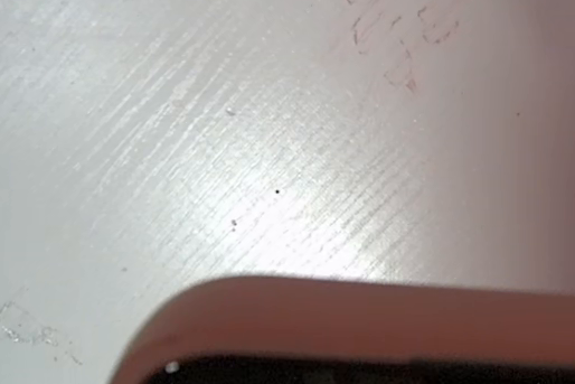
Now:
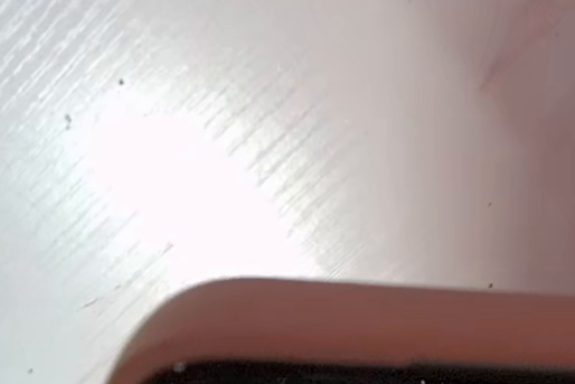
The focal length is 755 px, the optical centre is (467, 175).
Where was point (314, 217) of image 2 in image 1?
hidden
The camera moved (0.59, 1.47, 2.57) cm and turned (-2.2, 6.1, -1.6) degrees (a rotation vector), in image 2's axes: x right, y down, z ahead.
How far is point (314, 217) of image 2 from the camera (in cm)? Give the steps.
Same point in image 1: hidden, so can't triangulate
Estimated depth ≈ 18.8 cm
